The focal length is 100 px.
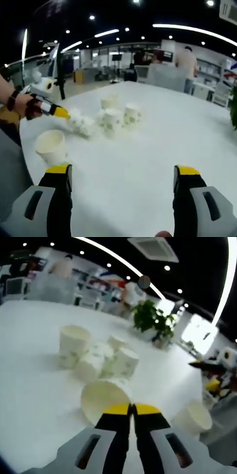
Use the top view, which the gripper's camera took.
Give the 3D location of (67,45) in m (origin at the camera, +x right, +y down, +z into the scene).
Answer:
(-2.833, -4.027, 4.211)

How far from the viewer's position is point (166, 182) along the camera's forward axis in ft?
0.613

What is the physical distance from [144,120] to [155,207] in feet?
1.076

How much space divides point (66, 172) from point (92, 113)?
0.407 m

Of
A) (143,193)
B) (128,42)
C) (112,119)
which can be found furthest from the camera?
(128,42)

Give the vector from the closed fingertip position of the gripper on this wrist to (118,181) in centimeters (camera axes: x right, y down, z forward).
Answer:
(-1.6, 7.7, 7.2)

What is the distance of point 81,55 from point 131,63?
107.88 inches

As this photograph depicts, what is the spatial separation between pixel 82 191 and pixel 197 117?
0.597 m

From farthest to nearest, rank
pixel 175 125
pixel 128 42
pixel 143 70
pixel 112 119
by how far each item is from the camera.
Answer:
pixel 128 42, pixel 143 70, pixel 175 125, pixel 112 119

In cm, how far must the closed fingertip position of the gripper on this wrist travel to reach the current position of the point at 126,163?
12.7

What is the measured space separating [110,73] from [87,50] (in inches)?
75.37

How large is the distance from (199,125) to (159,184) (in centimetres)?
37.0

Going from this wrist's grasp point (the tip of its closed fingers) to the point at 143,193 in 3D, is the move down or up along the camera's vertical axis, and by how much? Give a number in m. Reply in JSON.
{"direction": "down", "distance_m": 0.095}

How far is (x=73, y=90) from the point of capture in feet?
12.809

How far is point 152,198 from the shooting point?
0.511 feet

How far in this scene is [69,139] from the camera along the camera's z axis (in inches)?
12.40

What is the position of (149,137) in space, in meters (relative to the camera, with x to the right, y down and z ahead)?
(0.103, 0.062, 0.330)

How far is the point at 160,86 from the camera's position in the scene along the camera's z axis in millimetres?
1048

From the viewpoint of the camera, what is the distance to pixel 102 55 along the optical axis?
15.918ft

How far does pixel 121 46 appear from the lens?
4649mm

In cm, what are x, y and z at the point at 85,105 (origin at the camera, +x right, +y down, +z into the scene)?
(-18.5, -7.3, 56.1)

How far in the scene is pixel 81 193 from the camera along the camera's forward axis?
165mm

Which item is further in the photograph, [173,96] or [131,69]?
[131,69]

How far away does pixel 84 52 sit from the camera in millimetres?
4646

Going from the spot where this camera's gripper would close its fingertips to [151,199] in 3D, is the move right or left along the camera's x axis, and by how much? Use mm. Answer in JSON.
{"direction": "right", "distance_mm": 50}

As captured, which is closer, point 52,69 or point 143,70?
point 52,69

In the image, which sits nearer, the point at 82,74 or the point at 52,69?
the point at 52,69
